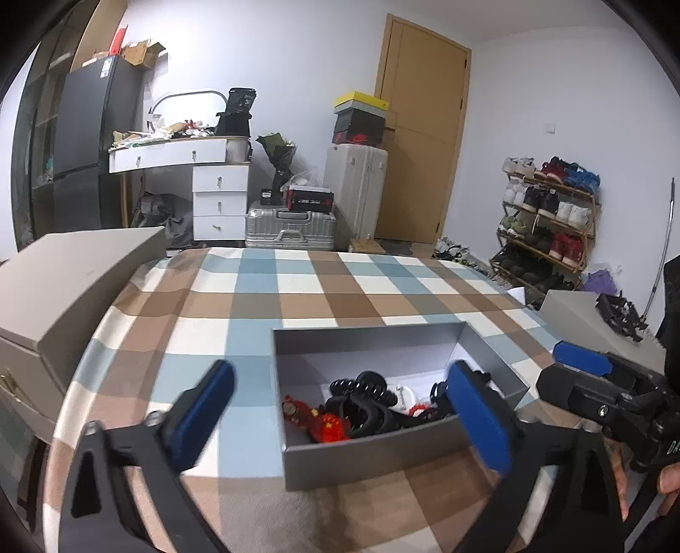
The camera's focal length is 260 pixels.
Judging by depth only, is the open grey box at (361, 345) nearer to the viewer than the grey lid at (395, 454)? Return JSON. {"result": false}
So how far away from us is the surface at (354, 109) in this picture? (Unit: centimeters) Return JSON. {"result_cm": 134.6}
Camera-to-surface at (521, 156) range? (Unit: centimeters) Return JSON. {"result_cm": 139.6}
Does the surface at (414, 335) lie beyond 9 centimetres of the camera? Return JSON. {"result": true}
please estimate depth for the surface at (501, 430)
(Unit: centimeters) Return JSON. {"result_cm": 6.0}
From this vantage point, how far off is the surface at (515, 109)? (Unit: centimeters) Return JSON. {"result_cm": 131.8}
